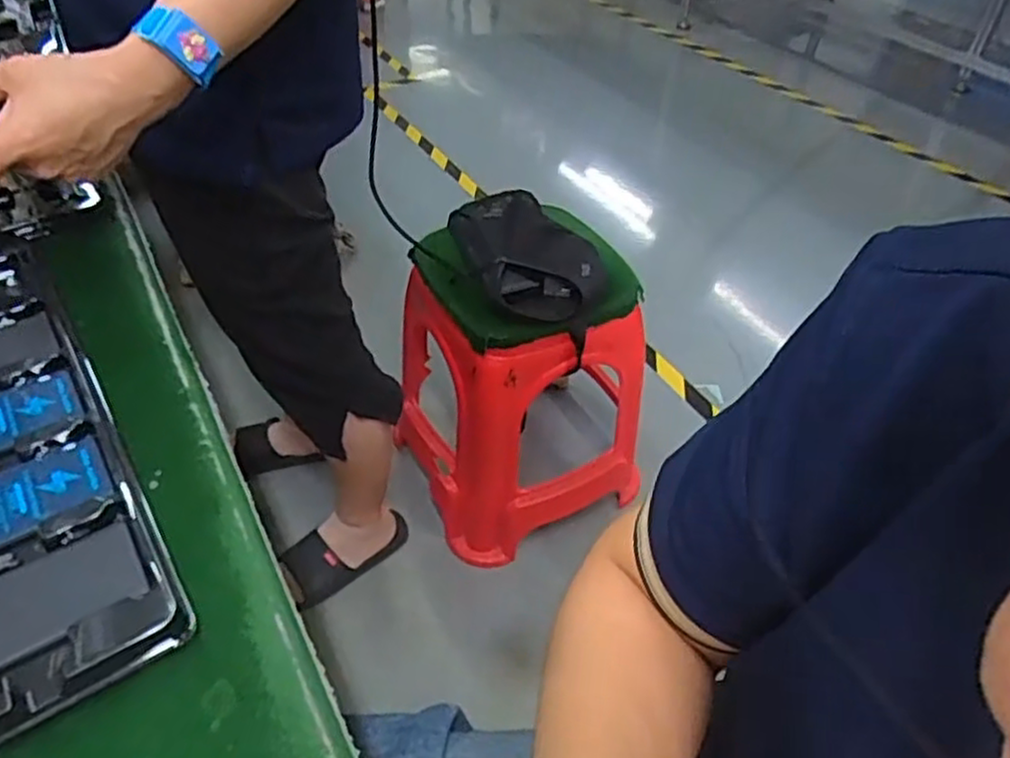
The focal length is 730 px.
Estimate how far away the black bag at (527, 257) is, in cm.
101.6
